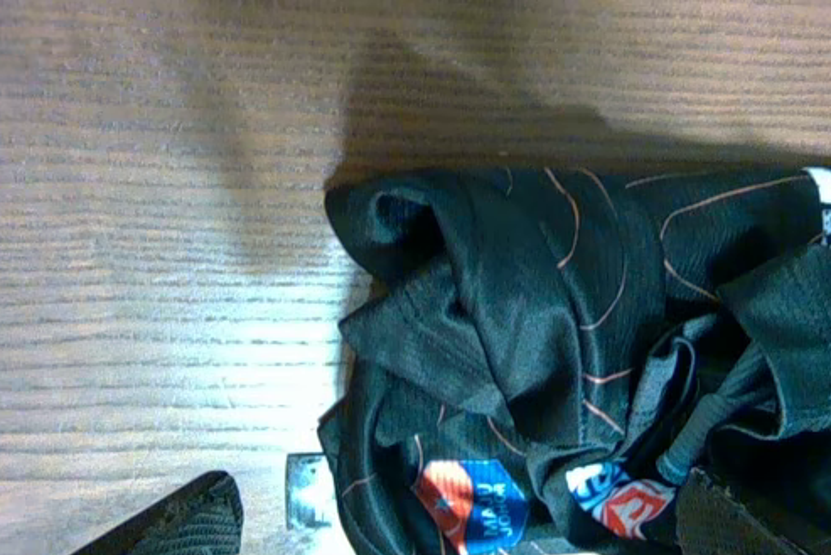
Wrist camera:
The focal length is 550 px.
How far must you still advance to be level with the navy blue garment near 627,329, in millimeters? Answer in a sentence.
The remaining forward travel before the fingers are even with the navy blue garment near 627,329 is 46 millimeters.

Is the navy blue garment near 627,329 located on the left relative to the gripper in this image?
No

